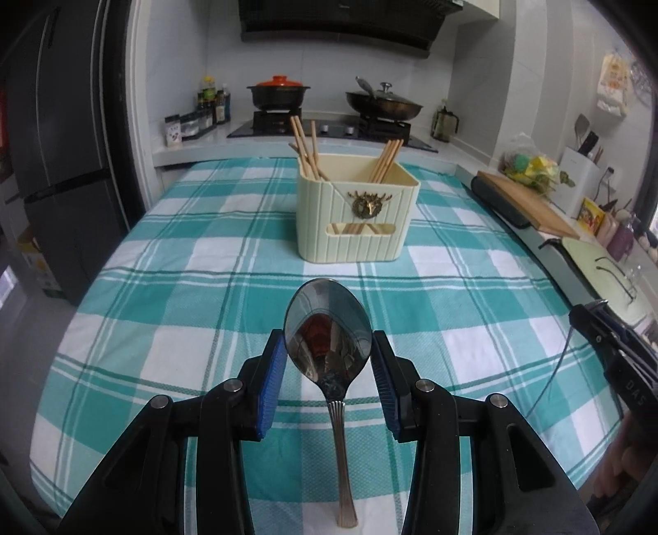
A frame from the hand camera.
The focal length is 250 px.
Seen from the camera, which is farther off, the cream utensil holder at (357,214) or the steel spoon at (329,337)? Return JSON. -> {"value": "cream utensil holder"}
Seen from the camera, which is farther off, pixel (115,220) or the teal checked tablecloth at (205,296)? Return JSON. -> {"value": "pixel (115,220)"}
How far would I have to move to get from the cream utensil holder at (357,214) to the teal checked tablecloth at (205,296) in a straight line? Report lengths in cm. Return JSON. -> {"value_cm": 21.4}
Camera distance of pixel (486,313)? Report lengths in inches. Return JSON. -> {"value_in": 12.0}
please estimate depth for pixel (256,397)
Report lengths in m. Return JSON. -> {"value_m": 0.071}
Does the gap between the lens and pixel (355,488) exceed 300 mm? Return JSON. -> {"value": false}
